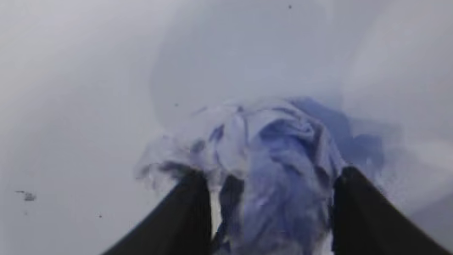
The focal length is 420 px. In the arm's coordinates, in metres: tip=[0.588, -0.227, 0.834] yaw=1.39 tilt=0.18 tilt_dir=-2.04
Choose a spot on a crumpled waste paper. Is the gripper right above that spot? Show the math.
Crumpled waste paper: at (280, 152)
Going straight down, the gripper lands at: (269, 181)
Offset right in the image ~ 0.004 m
Offset up in the image ~ 0.017 m
Image right, in the arm's axes = (cos(yaw), sin(yaw)) = (cos(1.39), sin(1.39)) = (0.180, 0.984)
Image up, in the arm's axes = (-sin(yaw), cos(yaw)) = (-0.984, 0.180)
Move = offset right * image right + offset up * image up = 0.004 * (0.180, 0.984) + 0.017 * (-0.984, 0.180) = (-0.016, 0.007) m
Goal = tip + move = (0.588, -0.227) + (-0.016, 0.007) = (0.572, -0.220) m
Distance to move = sqrt((-0.016)**2 + 0.007**2) = 0.017 m
Lined up (within 0.02 m)? 0.017 < 0.02, so yes
